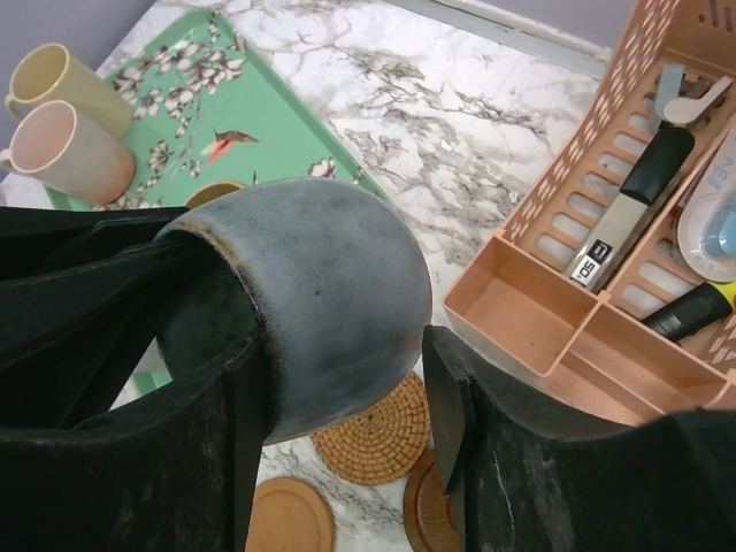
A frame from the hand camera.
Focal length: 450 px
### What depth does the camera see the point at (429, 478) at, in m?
0.354 m

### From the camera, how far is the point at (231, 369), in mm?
103 mm

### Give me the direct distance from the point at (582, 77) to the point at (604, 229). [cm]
18.7 cm

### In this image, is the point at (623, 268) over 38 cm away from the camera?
no

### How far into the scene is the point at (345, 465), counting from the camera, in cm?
37.7 cm

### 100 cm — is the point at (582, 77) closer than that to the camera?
yes

